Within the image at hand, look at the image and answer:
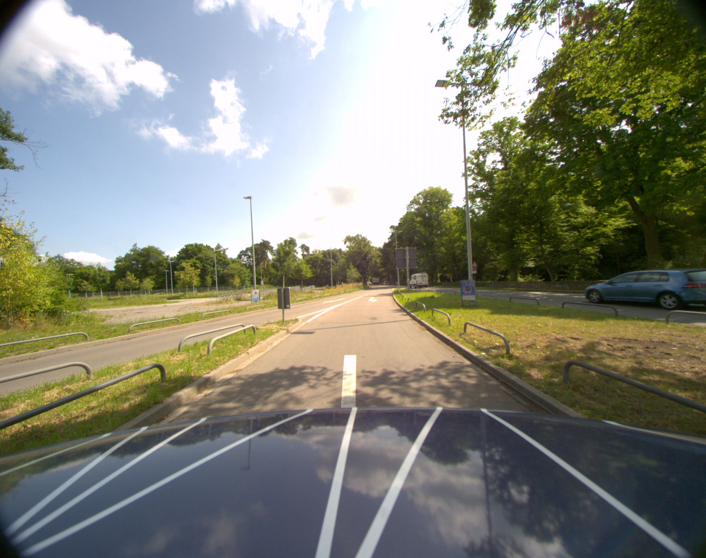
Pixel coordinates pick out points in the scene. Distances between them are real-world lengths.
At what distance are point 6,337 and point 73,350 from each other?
18.4 feet

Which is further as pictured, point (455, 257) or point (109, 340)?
point (455, 257)

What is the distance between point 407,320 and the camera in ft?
34.0

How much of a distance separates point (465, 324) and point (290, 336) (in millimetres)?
5493

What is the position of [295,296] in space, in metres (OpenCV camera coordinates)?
(-6.46, 1.95, 28.30)

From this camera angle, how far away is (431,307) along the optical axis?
40.0 ft

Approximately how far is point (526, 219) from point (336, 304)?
20.9 metres

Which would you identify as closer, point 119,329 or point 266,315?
point 119,329

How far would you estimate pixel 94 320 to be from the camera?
12818mm

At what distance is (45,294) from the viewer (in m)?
11.4

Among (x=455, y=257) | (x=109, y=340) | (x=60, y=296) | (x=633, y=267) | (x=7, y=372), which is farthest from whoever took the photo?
(x=455, y=257)

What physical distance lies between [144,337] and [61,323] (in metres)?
6.28

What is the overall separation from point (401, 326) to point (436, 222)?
158ft

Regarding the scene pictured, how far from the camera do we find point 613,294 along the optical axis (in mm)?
10682

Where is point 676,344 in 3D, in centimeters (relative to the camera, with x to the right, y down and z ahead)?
(616, 125, 472)

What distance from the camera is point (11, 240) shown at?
12.4 metres

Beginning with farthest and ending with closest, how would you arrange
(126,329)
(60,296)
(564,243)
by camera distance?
(564,243) > (60,296) > (126,329)

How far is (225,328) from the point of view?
1011cm

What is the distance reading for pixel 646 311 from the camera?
932 cm

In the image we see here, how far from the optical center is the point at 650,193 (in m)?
15.1

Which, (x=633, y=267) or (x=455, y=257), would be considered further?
(x=455, y=257)

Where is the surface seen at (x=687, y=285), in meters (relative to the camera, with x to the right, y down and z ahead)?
(11.23, 0.23, 8.33)

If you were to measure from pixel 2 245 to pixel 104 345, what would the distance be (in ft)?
34.0
